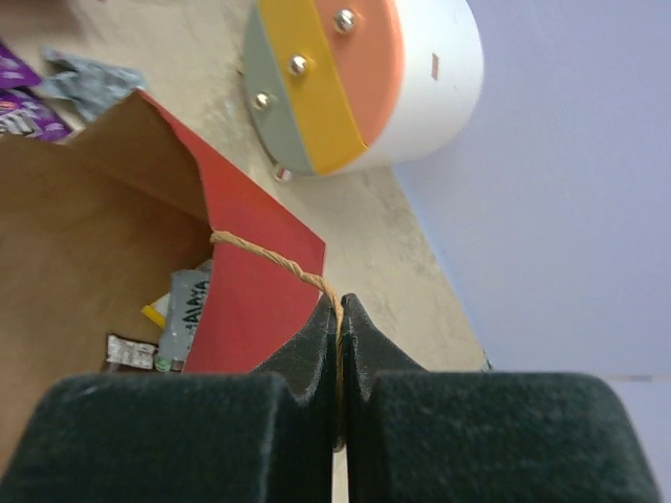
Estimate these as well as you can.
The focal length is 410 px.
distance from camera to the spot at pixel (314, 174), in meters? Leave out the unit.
0.469
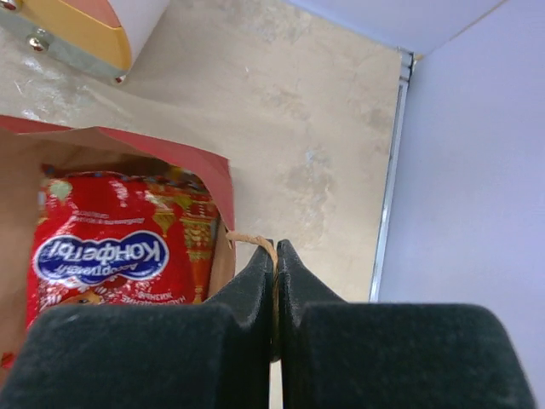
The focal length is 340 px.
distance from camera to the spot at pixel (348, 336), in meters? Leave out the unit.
0.032
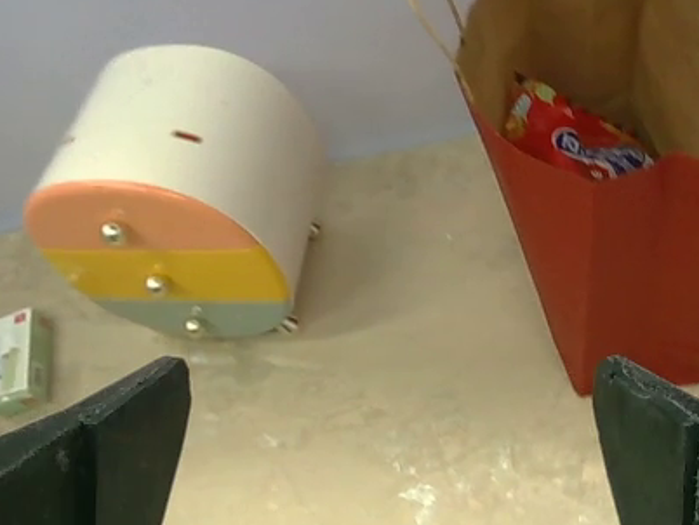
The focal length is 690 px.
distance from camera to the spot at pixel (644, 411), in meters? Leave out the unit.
0.118
